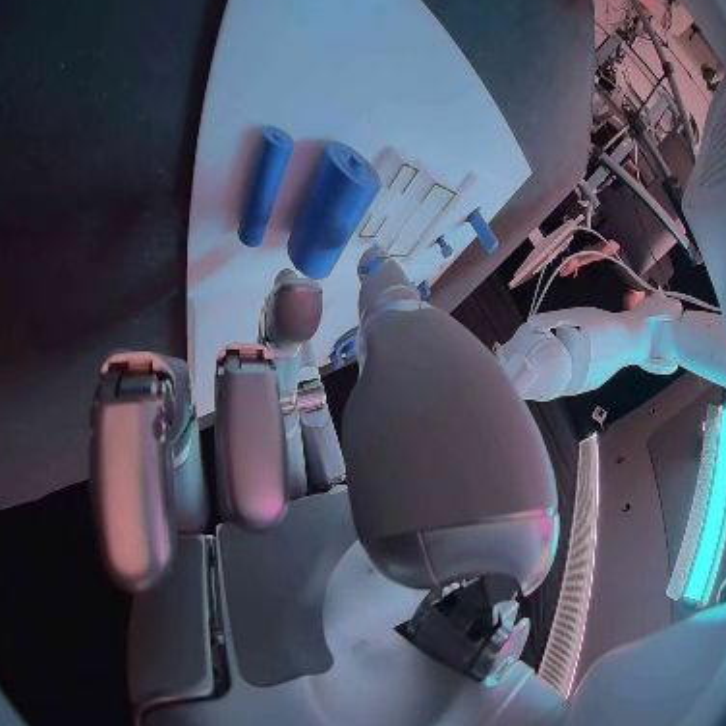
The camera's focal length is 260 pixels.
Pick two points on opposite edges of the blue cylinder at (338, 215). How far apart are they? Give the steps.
Actual size: about 2.8 cm
Edges: (305, 202), (357, 223)
Size in pixels = sqrt((357 - 305)^2 + (223 - 202)^2) = 56 px
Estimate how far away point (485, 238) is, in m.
0.258
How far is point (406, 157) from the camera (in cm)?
14.7
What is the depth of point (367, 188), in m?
0.113
